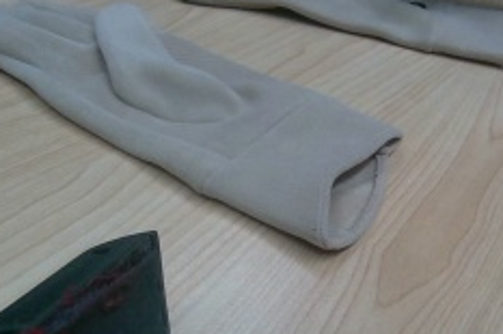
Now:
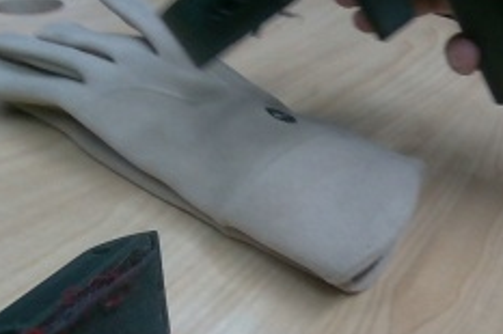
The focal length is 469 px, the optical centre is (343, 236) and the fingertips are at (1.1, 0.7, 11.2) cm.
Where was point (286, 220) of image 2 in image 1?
[270, 191]
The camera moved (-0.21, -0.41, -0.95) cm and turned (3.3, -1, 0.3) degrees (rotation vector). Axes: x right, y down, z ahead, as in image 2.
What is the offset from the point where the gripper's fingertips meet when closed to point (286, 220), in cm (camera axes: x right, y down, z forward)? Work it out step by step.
Match in image 1: (270, 191)
Lens distortion: too large to triangulate
Estimated depth ≈ 17.6 cm
Right of the camera = (x - centre x) · depth / focal length = (286 - 343) · 17.6 / 469 = -2.1 cm
Down from the camera = (y - centre y) · depth / focal length = (220 - 236) · 17.6 / 469 = -0.6 cm
Offset = (right, down, depth) - fingertips = (-2.1, -0.6, 17.6) - (1.1, 0.7, 11.2) = (-3.2, -1.3, 6.4) cm
Between the fingers? no
